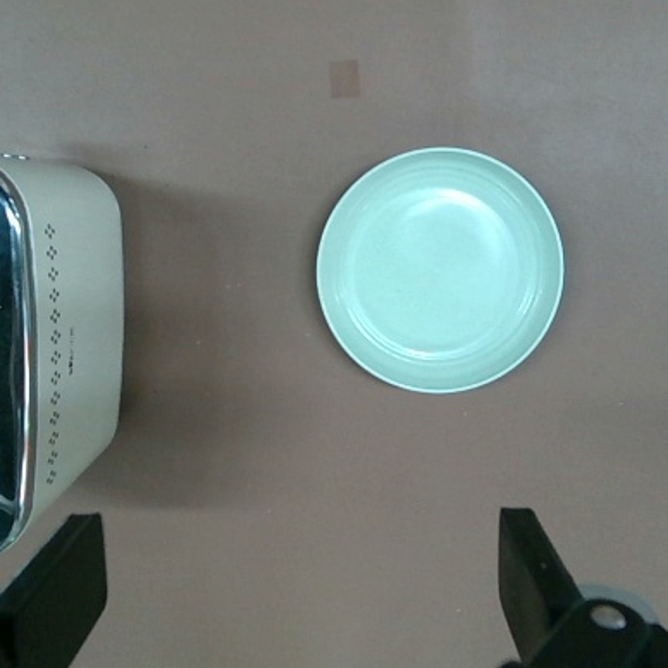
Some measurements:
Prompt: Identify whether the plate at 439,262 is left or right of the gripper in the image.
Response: right

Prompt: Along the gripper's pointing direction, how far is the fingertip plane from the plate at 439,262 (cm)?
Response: 39.3

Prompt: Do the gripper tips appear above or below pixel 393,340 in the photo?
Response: below

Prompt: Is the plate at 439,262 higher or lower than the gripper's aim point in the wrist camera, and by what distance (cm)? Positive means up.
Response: +3.8

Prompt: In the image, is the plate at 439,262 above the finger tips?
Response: yes

